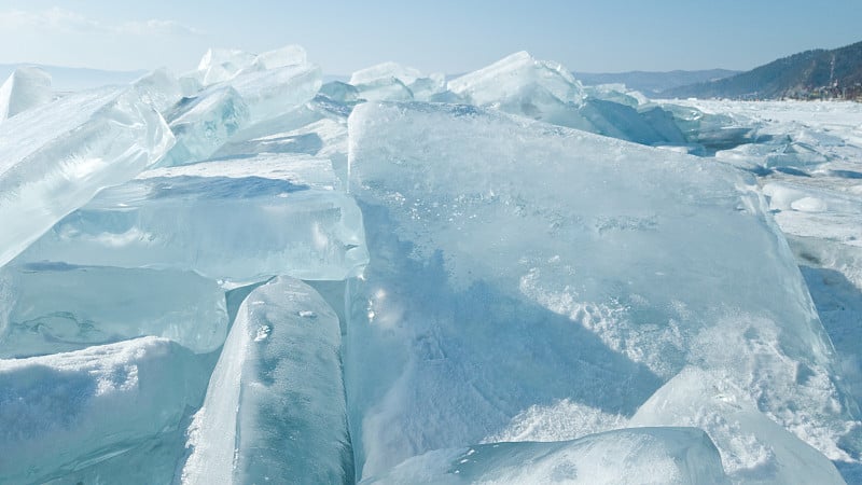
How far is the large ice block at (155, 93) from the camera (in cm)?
253.2
